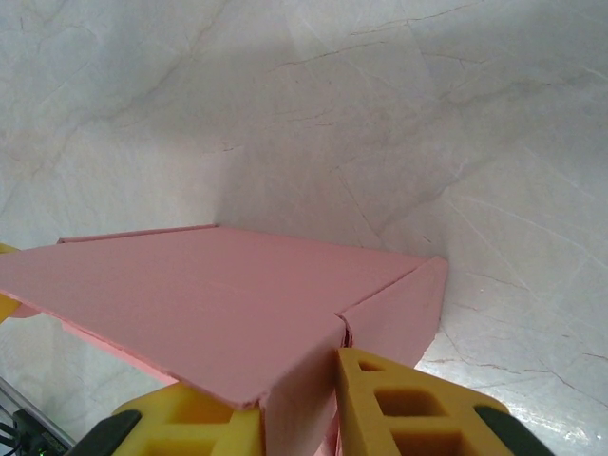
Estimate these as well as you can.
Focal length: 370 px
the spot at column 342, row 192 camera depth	203 mm
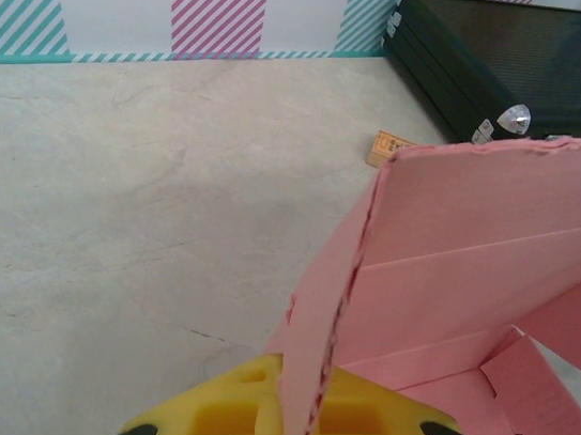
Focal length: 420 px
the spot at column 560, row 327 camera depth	172 mm
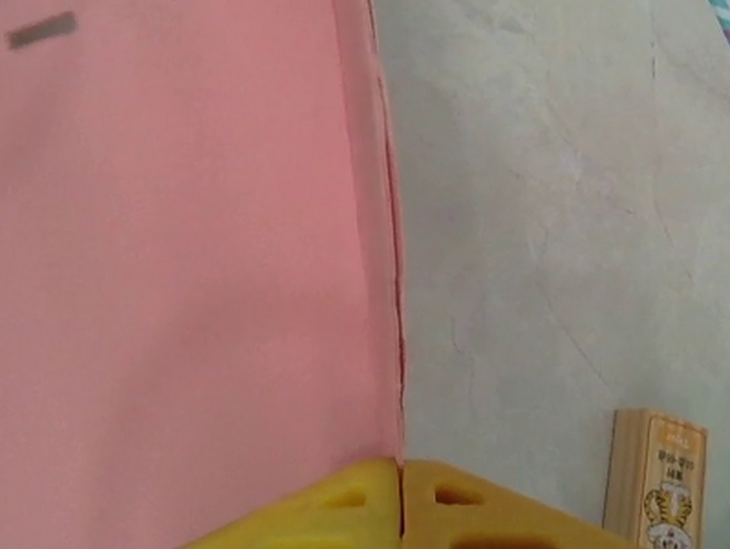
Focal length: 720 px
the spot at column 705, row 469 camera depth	238 mm
